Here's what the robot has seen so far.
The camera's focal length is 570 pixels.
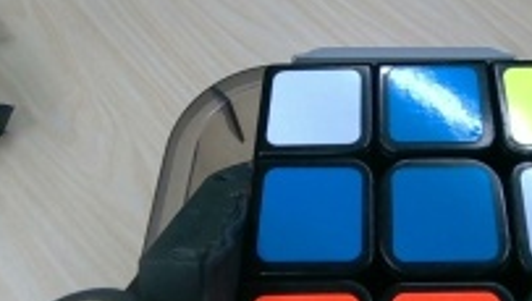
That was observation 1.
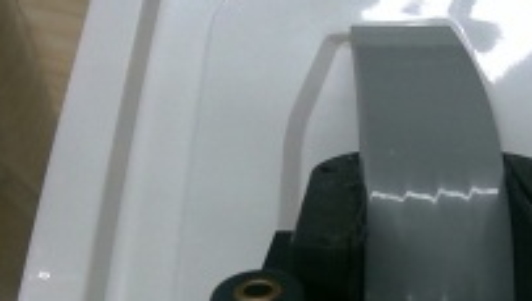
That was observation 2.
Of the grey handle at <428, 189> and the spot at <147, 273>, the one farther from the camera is the spot at <147, 273>.
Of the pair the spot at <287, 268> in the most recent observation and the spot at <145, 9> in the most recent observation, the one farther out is the spot at <145, 9> in the most recent observation.
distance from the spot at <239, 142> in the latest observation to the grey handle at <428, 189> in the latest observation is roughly 10.8 centimeters
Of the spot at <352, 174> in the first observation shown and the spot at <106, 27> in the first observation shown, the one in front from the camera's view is the spot at <352, 174> in the first observation shown.
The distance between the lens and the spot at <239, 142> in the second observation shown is 18.8 centimeters.
